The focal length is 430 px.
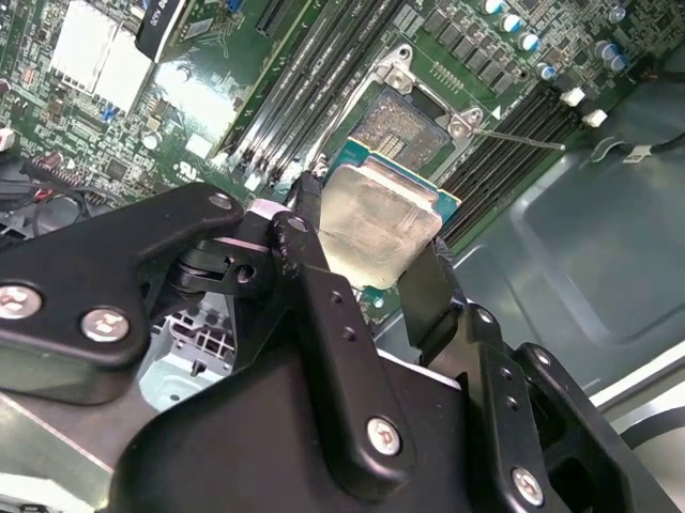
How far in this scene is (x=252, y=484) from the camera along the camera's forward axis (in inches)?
2.12

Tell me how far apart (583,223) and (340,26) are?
0.551ft

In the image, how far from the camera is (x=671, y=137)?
0.208 metres

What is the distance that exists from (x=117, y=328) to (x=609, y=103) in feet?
0.929

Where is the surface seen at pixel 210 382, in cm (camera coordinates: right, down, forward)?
(-8.0, 7.8, 26.0)

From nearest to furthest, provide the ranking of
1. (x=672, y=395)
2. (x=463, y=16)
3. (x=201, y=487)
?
(x=201, y=487), (x=463, y=16), (x=672, y=395)

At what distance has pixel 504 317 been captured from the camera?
0.239 metres

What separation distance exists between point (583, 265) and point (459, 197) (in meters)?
0.089

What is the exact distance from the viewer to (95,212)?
29.2cm

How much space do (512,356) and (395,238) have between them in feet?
0.179

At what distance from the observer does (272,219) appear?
0.376 ft

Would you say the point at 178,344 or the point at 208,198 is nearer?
the point at 208,198

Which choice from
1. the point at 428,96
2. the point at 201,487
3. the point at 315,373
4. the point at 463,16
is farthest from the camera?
the point at 428,96

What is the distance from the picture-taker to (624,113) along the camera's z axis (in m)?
0.240

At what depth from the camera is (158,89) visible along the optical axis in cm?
24.2

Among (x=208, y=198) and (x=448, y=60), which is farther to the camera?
(x=448, y=60)

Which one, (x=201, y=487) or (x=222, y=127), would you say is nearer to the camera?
(x=201, y=487)

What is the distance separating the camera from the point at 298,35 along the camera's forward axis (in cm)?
21.0

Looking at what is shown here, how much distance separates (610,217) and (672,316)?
70 millimetres

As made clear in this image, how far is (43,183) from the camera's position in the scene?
268 millimetres

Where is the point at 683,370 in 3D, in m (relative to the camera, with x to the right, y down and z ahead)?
(0.127, 0.043, 0.155)

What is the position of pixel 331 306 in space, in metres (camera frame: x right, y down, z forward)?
(-0.002, 0.010, 0.083)

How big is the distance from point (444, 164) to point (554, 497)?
0.222 metres
